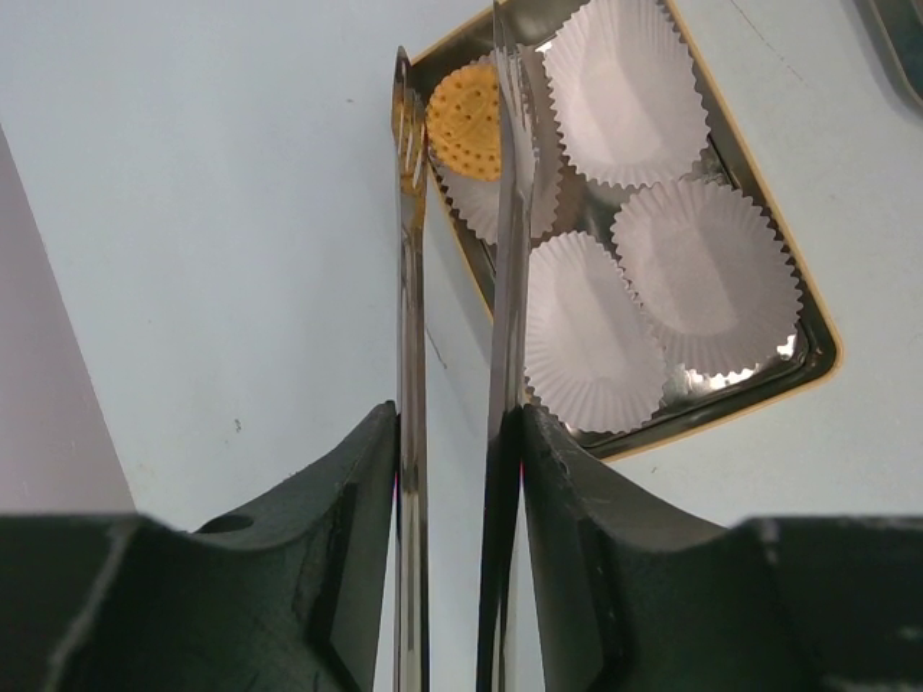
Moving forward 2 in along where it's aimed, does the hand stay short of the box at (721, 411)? no
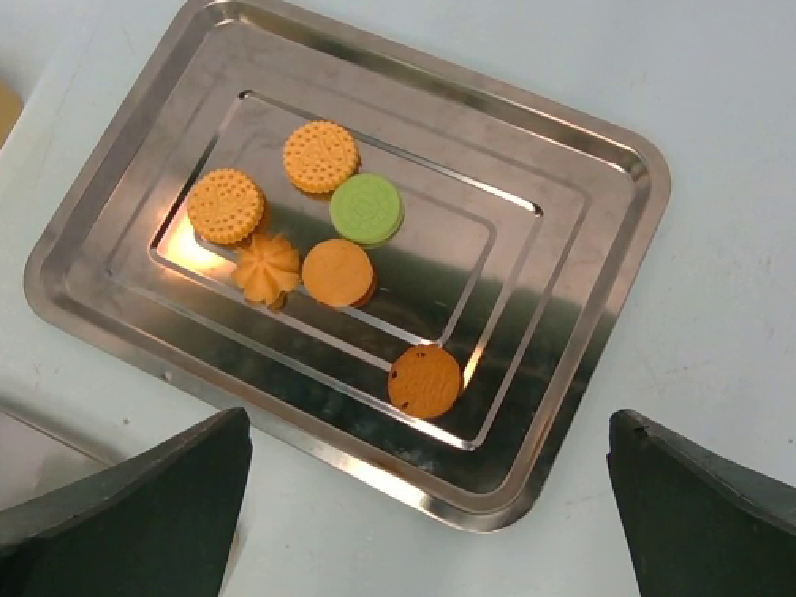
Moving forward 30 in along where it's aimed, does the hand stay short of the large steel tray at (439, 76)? no
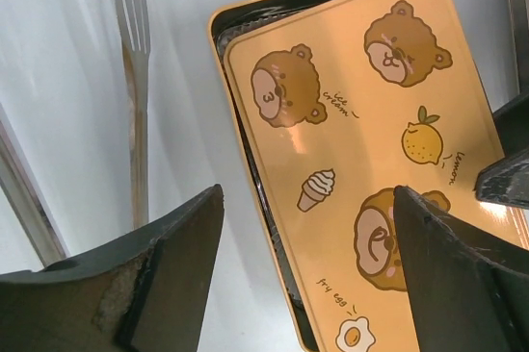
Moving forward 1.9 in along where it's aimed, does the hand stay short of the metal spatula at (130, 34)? yes
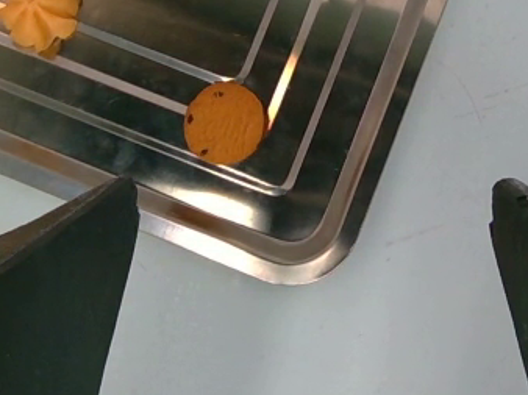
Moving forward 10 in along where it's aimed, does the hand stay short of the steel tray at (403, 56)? no
